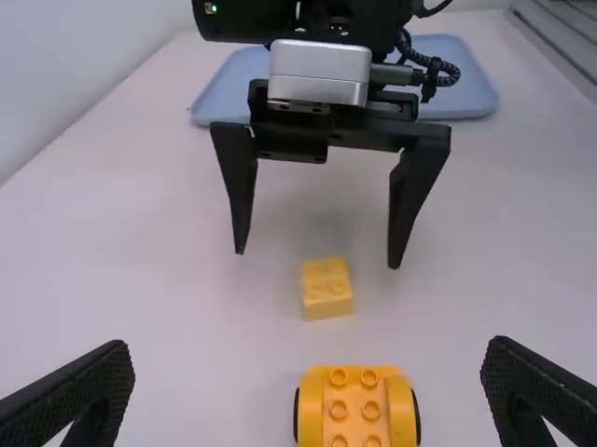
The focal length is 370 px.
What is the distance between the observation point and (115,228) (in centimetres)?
33.4

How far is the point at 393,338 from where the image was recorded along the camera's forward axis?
232 millimetres

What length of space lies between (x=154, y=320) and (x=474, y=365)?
0.698 ft

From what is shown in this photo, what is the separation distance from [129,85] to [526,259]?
2.025 feet

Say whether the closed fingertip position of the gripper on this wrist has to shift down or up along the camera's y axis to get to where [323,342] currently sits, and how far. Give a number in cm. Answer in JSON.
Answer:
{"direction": "down", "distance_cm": 4.0}

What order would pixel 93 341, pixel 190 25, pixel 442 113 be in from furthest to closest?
1. pixel 190 25
2. pixel 442 113
3. pixel 93 341

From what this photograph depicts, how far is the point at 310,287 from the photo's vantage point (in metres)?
0.244

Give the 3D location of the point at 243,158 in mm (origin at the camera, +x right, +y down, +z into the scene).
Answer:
(-36, -40, 212)

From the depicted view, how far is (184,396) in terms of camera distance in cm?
21.6

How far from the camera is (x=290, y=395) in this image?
0.212 m

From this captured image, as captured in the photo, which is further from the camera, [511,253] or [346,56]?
[511,253]

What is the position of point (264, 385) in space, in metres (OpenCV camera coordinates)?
(-0.025, 0.095, 0.218)

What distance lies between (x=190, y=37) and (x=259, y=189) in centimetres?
59.1

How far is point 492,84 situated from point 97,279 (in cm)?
51.8

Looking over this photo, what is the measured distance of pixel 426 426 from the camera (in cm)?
19.3

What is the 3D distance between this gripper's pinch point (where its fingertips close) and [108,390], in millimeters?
48

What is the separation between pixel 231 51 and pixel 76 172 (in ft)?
1.299

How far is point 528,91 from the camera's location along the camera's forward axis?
18.22 inches

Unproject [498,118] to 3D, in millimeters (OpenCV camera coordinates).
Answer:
(223, -126, 420)

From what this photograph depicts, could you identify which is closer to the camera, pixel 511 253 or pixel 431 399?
pixel 431 399

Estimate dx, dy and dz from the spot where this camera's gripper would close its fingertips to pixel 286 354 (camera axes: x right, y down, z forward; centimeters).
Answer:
(-1.3, 4.6, 13.6)

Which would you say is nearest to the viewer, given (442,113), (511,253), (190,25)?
(511,253)

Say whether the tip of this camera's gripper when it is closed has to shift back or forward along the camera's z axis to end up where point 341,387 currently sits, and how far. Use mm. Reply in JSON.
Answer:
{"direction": "forward", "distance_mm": 98}

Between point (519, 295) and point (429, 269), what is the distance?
61mm

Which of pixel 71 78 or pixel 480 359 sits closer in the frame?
pixel 480 359

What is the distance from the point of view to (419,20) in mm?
726

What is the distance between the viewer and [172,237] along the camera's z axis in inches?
12.56
